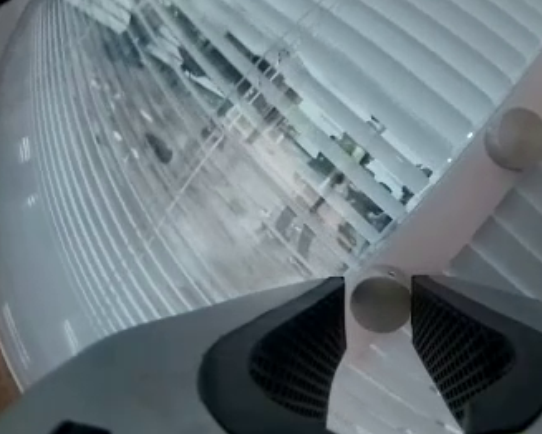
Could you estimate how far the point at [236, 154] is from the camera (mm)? approximately 179 mm
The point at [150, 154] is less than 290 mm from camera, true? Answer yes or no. yes
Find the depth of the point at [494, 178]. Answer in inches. approximately 3.3 in
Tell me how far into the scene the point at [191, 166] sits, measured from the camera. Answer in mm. approximately 200 mm
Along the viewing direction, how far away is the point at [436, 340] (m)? approximately 0.079 m
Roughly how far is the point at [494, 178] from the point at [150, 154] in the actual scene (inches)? approximately 9.9 in
